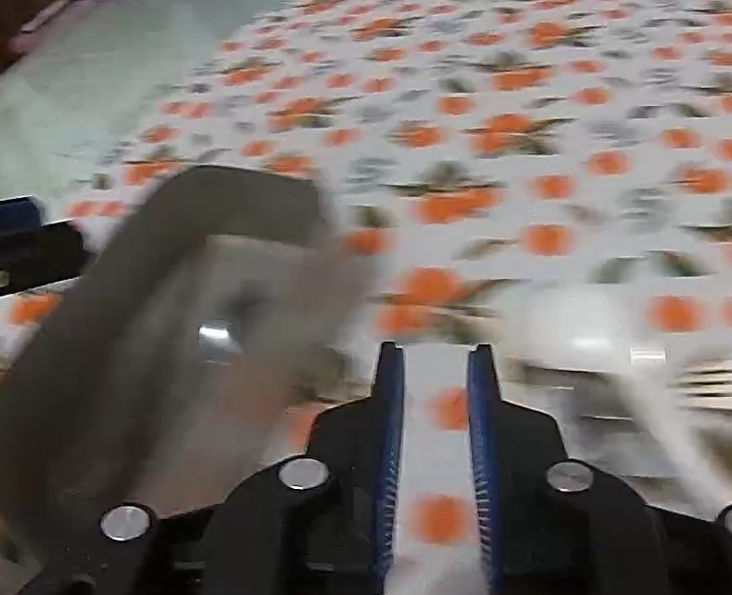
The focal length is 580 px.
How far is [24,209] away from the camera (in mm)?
199

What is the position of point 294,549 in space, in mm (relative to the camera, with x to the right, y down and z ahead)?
(-10, 34, 72)

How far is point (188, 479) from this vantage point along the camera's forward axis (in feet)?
0.667

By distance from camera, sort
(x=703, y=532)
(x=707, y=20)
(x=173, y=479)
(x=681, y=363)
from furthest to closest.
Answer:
(x=707, y=20)
(x=681, y=363)
(x=173, y=479)
(x=703, y=532)

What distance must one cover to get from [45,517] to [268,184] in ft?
0.692

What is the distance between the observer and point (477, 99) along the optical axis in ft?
1.238

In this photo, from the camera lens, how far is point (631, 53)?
374 millimetres

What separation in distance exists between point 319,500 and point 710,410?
0.624 ft

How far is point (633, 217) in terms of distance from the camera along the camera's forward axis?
27.6 cm

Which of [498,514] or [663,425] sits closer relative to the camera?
[498,514]

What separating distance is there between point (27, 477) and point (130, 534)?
243 mm

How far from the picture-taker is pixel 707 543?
64mm

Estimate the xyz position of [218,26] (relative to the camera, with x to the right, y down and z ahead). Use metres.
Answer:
(-0.180, -0.307, 0.605)

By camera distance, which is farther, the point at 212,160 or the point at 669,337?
the point at 212,160

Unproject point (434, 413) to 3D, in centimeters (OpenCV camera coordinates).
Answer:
(2.8, 4.9, 24.0)

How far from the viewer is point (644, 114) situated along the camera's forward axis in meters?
0.326

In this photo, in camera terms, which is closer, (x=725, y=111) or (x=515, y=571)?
(x=515, y=571)

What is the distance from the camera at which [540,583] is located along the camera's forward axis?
0.069m

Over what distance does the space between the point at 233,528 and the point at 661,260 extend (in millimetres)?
248

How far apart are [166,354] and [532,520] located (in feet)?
0.836

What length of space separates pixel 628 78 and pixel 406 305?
0.777 ft

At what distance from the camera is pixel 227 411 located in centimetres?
21.7

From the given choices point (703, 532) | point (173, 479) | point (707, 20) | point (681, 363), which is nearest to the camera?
point (703, 532)
